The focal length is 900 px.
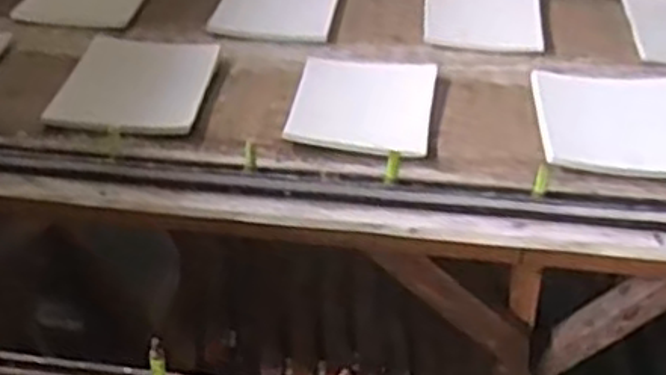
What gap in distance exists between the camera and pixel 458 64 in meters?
1.421

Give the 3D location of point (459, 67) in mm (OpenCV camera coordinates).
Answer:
(195, -186, 1416)

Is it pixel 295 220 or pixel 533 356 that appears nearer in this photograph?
pixel 295 220

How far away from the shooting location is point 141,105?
1.298 metres

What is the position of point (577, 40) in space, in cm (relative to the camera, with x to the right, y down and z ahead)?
(39.1, -23.6, 148.6)

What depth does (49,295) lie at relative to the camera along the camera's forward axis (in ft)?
6.062

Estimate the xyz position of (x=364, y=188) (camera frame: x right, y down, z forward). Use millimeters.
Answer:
(39, 1, 1141)

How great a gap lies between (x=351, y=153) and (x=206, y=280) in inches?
17.70

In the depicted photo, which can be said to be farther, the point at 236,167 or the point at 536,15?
the point at 536,15

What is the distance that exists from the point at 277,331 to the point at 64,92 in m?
0.515

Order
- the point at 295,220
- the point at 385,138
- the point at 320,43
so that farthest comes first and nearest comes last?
the point at 320,43 → the point at 385,138 → the point at 295,220

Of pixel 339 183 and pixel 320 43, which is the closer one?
pixel 339 183

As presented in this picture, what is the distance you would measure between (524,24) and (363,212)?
0.553 meters

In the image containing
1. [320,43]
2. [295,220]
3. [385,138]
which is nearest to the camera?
[295,220]

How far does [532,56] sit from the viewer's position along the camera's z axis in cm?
144.3

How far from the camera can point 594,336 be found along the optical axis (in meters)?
1.235

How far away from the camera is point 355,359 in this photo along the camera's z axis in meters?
1.415

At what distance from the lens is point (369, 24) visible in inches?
59.39

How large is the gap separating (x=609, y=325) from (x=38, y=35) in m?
0.980

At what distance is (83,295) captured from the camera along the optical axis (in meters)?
1.839

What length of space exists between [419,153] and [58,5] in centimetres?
71.1

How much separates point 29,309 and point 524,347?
3.494 feet

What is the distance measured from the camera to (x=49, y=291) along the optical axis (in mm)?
1843
